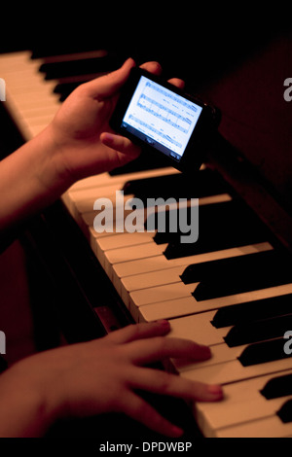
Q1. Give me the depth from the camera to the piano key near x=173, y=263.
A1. 79.2 centimeters

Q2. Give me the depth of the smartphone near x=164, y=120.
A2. 80.6 centimeters

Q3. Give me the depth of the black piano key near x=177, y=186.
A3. 89.0 centimeters

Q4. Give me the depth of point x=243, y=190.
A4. 86.5 centimeters

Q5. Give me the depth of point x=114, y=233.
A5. 83.3 centimeters

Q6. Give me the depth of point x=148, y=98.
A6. 81.8 centimeters

